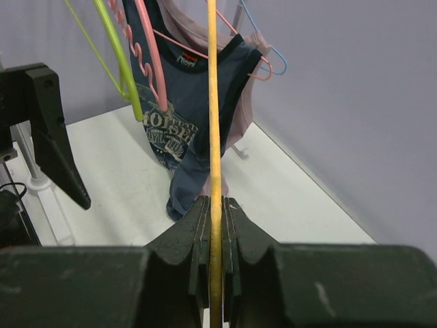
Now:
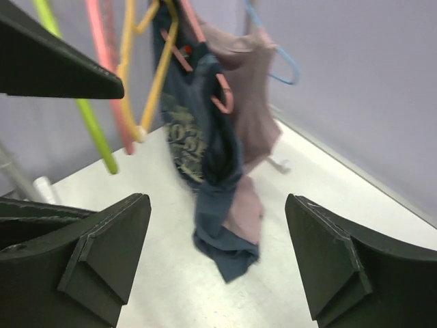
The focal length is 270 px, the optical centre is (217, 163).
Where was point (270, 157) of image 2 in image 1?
[235, 144]
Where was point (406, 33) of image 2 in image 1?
[351, 64]
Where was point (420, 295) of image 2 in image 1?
on the gripper
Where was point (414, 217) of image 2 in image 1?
[337, 207]
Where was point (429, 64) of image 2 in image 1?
[363, 90]
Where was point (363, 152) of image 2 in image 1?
[308, 151]
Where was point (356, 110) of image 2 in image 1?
[308, 116]
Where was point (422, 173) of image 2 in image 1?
[347, 174]
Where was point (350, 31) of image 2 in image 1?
[313, 51]
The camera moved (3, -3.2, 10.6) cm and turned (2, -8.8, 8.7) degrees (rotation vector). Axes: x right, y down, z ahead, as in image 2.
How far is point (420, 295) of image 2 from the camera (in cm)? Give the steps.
Match in image 1: it moves with the camera, so can't triangulate
Depth ≈ 5.6 cm
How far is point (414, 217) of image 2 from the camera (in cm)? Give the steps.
Match in image 1: (337, 207)
Lens distortion: small
Without the rotation = (337, 207) rotated by (-2, 8.8, -8.7) degrees = (398, 197)
Parallax in y = 197 - 217 = -20 px
Pixels from centre = 197 - 163 = 34 px
Depth = (focal length * move down - pixels from centre * move ahead) / parallax = (270 * (-3.2) - 34 * 10.6) / (-20) = (-864 - 360.4) / (-20) = -1224.4 / (-20) = 61.2 cm
